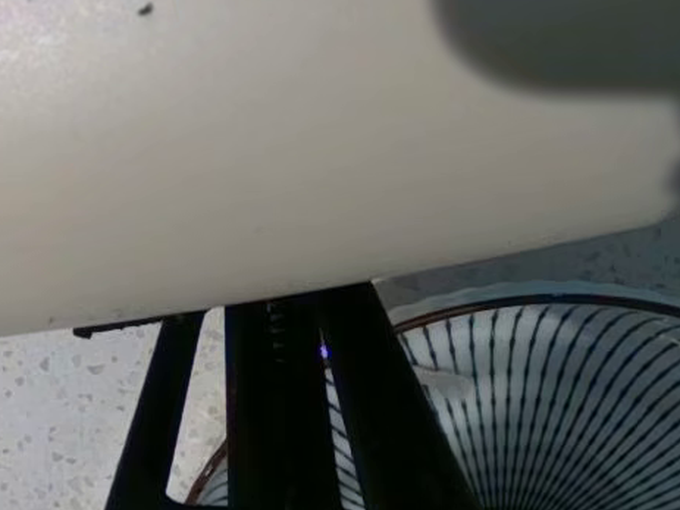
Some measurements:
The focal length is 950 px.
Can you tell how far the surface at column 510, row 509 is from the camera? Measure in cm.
Close to 25.7 centimeters.
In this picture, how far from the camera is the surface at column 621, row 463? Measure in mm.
255 millimeters from the camera.
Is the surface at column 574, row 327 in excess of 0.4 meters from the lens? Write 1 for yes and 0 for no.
0
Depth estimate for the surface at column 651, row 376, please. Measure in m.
0.243 meters, roughly.
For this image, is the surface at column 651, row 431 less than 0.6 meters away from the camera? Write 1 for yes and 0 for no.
1
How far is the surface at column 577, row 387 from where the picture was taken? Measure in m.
The surface at column 577, row 387 sits about 0.245 meters away.
